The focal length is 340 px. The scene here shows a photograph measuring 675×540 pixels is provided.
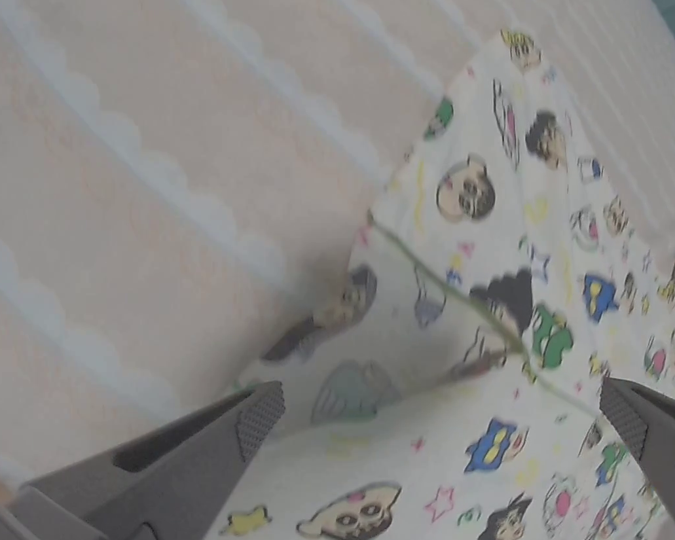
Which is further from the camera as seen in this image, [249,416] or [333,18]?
[333,18]

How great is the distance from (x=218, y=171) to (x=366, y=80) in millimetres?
97

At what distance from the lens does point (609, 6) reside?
34.2 centimetres

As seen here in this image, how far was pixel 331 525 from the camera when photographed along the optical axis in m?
0.15

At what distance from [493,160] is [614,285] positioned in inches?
7.02

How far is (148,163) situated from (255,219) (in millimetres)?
54

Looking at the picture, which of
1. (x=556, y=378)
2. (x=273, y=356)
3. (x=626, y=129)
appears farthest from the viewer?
(x=626, y=129)

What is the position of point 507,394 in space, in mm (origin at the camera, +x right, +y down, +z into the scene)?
(100, 81, 189)

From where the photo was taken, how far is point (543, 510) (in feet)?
0.67

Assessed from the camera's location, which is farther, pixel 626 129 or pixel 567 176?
pixel 626 129

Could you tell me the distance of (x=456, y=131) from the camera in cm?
19.2

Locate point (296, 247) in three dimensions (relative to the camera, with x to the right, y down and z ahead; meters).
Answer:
(-0.020, -0.011, 0.164)

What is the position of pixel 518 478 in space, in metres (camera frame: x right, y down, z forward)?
(0.113, 0.149, 0.195)

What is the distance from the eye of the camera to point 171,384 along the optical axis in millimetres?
142

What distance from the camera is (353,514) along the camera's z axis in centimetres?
15.7

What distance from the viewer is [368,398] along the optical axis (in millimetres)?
165

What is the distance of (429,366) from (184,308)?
12.2 centimetres

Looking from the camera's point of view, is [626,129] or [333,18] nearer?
[333,18]

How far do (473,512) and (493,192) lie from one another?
208mm

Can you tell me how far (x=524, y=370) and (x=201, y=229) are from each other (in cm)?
19.9

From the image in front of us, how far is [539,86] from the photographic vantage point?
8.65 inches

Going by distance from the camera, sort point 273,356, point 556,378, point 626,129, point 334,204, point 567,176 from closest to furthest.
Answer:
1. point 273,356
2. point 334,204
3. point 556,378
4. point 567,176
5. point 626,129

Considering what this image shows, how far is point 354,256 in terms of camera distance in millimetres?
167
